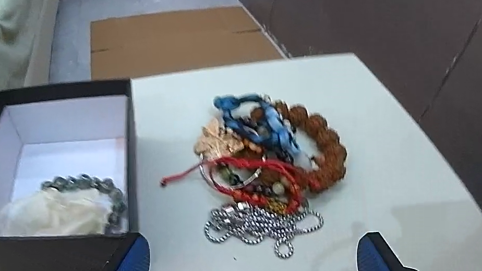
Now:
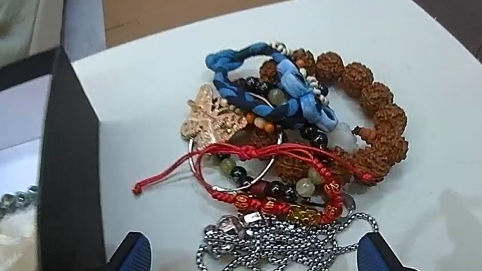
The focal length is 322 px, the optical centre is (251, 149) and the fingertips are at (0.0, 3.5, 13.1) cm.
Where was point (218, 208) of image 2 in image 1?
[218, 198]
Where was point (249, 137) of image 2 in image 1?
[243, 154]
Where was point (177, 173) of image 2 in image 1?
[191, 174]
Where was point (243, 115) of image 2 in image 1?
[241, 140]
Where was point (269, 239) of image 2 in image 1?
[253, 220]
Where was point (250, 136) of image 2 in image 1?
[243, 154]
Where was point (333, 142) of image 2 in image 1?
[296, 162]
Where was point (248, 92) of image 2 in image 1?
[245, 126]
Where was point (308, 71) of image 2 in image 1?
[284, 116]
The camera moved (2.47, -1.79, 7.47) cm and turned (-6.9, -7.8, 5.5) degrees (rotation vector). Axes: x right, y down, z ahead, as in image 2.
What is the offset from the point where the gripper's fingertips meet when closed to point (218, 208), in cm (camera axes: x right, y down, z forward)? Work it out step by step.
Match in image 1: (218, 198)
Lens distortion: small
With the camera's turn undone = (218, 198) rotated by (6.9, 7.8, -5.5) degrees = (265, 160)
Parallax in y = 160 − 208 = -48 px
Pixels from centre = 160 − 149 = 11 px
Depth = (focal length × move down − pixels from centre × move ahead) ÷ parallax = (322 × (-1.79) − 11 × 7.47) ÷ (-48) = (-576.38 − 82.17) ÷ (-48) = -658.55 ÷ (-48) = 13.7 cm
Right of the camera = (x − centre x) × depth ÷ focal length = (218 − 251) × 13.7 ÷ 322 = -1.4 cm
Down from the camera = (y − centre y) × depth ÷ focal length = (208 − 149) × 13.7 ÷ 322 = 2.5 cm
Offset = (right, down, depth) − fingertips = (-1.4, 2.5, 13.7) − (0.0, 3.5, 13.1) = (-1.4, -1.0, 0.6) cm
Between the fingers? maybe
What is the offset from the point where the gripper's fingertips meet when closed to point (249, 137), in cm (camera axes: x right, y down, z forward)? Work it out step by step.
Match in image 1: (243, 154)
Lens distortion: small
With the camera's turn undone = (243, 154) rotated by (6.9, 7.8, -5.5) degrees = (286, 114)
Parallax in x = 286 − 249 = 37 px
Pixels from centre = 286 − 251 = 35 px
Depth = (focal length × move right − pixels from centre × move ahead) ÷ parallax = (322 × 2.47 − 35 × 7.47) ÷ 37 = (795.34 − 261.45) ÷ 37 = 533.89 ÷ 37 = 14.4 cm
Right of the camera = (x − centre x) × depth ÷ focal length = (249 − 251) × 14.4 ÷ 322 = -0.1 cm
Down from the camera = (y − centre y) × depth ÷ focal length = (137 − 149) × 14.4 ÷ 322 = -0.5 cm
Offset = (right, down, depth) − fingertips = (-0.1, -0.5, 14.4) − (0.0, 3.5, 13.1) = (-0.1, -4.0, 1.3) cm
Between the fingers? no
